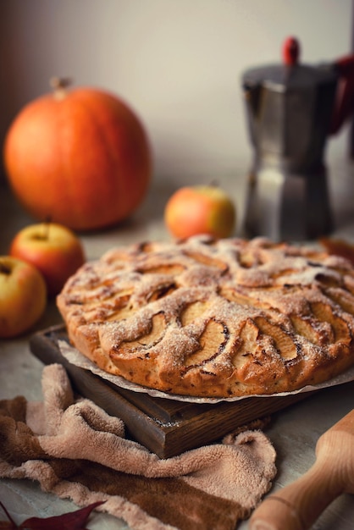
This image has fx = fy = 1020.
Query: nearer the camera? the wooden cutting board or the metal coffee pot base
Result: wooden cutting board
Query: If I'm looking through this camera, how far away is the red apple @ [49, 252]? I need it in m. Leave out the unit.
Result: 0.987
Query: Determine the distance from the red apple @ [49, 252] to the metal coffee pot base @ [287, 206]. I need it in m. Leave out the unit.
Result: 0.271
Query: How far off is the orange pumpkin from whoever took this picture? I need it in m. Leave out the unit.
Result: 1.098
